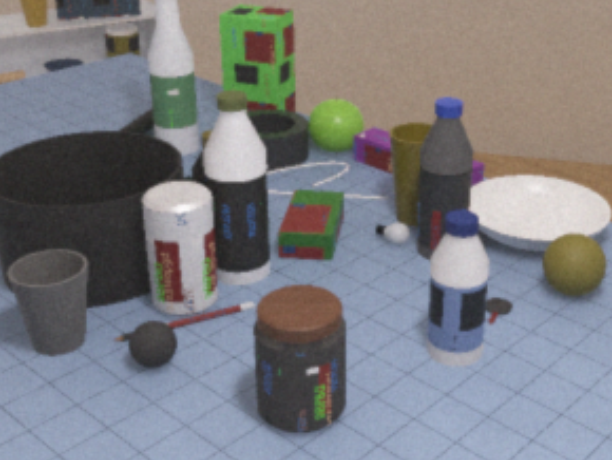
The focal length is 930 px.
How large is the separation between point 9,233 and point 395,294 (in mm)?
392

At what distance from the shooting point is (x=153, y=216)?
0.911m

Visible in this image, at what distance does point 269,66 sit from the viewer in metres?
1.359

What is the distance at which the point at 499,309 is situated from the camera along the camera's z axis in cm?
94.7

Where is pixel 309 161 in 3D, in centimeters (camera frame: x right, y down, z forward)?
(0.5, -9.5, 130.2)

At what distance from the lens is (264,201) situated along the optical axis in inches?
38.84

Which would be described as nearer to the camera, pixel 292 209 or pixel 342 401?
pixel 342 401

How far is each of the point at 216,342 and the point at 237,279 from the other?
10.8 cm

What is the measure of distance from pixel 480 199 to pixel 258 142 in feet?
1.032

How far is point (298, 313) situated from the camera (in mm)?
763

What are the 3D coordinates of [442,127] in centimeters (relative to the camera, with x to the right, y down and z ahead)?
(14.5, -10.9, 98.4)

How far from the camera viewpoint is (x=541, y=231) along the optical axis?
1.095 metres

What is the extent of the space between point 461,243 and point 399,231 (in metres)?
0.244

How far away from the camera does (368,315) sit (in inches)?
37.40

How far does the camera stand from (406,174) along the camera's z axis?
1087 mm
